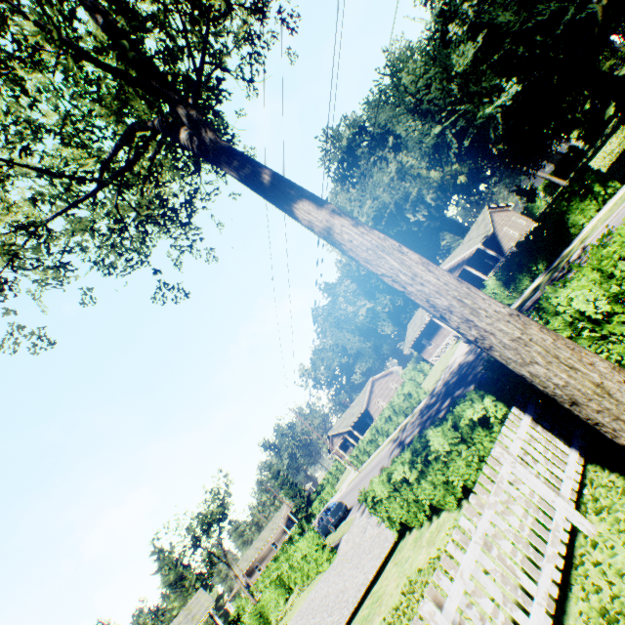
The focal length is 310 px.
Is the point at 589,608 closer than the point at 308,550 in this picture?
Yes

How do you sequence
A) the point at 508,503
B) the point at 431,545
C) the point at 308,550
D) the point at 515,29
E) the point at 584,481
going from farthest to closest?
1. the point at 308,550
2. the point at 515,29
3. the point at 431,545
4. the point at 584,481
5. the point at 508,503

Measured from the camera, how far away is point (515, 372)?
3848 millimetres

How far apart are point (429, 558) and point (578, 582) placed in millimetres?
5036

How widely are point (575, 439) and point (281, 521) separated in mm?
77458

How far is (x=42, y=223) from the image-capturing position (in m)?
9.70

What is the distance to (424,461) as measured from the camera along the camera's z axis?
859 centimetres

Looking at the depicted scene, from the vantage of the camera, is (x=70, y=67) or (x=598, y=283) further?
(x=70, y=67)

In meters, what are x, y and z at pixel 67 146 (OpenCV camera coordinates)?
(-7.36, -4.98, 9.41)

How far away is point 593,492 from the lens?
477cm

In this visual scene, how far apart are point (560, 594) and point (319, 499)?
59.3 meters

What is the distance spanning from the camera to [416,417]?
88.5ft

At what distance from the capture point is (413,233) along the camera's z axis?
51.1m

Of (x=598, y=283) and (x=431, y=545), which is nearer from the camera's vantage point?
(x=598, y=283)

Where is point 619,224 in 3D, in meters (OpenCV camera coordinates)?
(12.21, -3.51, 12.42)

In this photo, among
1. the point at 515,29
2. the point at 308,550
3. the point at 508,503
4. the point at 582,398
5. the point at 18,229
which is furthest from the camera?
the point at 308,550

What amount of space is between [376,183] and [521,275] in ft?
118

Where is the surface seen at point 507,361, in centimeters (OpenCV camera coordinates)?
(235, 59, 377)

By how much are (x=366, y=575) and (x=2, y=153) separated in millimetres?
17115

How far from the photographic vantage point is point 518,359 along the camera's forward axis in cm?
367

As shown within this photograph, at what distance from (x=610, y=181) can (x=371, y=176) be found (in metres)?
42.2

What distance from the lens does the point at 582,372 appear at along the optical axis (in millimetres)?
3398

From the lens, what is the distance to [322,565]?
58.9 ft
